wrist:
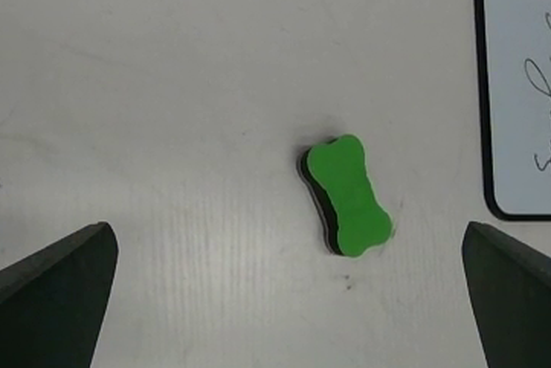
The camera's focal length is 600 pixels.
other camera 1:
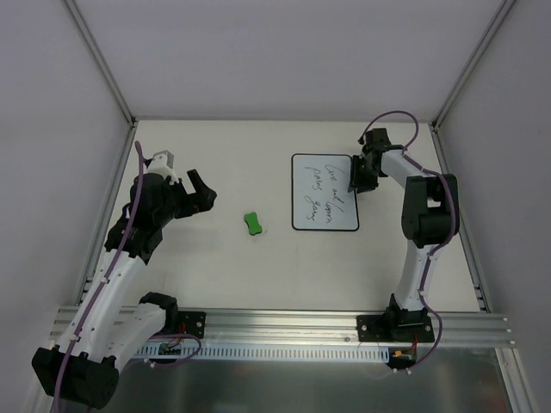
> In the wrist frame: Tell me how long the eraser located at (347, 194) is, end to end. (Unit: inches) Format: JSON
{"estimate_in": 2.7}
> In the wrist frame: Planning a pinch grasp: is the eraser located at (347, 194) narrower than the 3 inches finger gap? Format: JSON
{"estimate": true}
